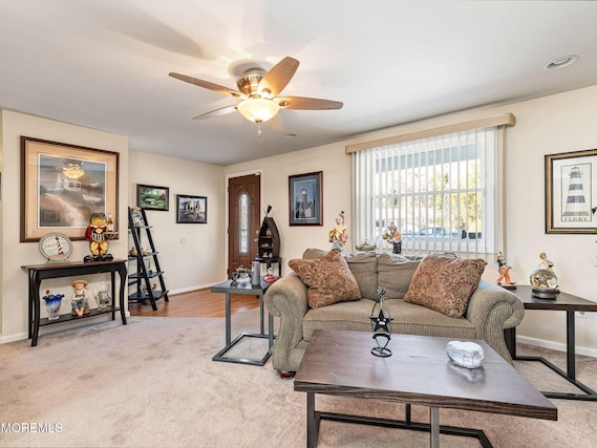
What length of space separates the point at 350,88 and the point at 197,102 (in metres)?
1.48

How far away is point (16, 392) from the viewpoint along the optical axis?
79.5 inches

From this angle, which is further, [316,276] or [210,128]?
[210,128]

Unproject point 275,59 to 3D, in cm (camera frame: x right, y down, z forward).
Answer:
(-17, -121, 215)

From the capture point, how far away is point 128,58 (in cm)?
211

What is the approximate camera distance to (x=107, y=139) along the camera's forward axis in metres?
3.73

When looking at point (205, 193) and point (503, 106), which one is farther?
point (205, 193)

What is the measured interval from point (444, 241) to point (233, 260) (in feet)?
12.6

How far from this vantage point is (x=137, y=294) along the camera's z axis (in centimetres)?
441

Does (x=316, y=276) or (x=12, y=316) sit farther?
(x=12, y=316)

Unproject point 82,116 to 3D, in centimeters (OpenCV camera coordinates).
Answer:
(-239, -118, 320)

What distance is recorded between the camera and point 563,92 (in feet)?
8.99

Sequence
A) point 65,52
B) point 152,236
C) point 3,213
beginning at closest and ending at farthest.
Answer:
point 65,52 < point 3,213 < point 152,236

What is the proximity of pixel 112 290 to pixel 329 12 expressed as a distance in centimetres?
376

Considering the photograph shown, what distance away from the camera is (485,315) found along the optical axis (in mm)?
2052

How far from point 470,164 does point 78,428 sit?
3897 millimetres

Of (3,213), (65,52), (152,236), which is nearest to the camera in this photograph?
(65,52)

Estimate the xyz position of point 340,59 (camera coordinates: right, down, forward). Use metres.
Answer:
(0.31, -1.21, 2.16)

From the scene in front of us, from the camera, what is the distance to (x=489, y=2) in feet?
5.33

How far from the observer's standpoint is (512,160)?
9.87ft

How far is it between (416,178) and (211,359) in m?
2.92

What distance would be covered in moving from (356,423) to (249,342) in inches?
59.0

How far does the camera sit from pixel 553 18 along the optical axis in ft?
5.74
